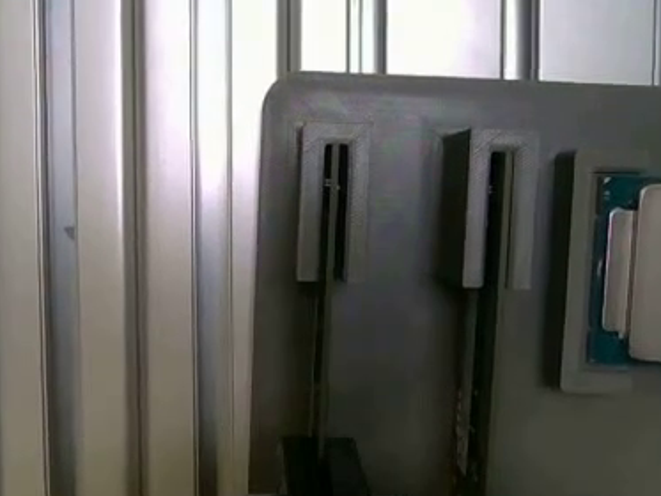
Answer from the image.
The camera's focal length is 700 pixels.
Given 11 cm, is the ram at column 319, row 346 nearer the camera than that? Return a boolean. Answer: False
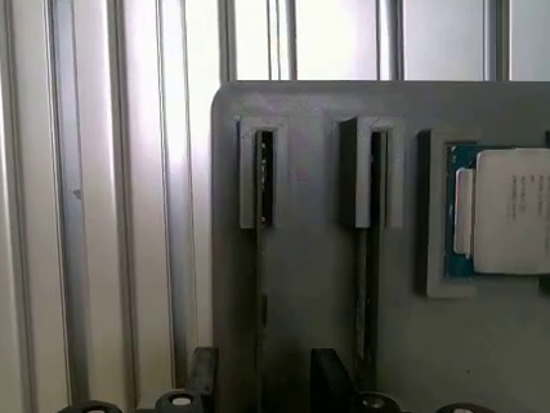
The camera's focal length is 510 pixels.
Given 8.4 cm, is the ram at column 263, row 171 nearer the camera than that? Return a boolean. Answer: False
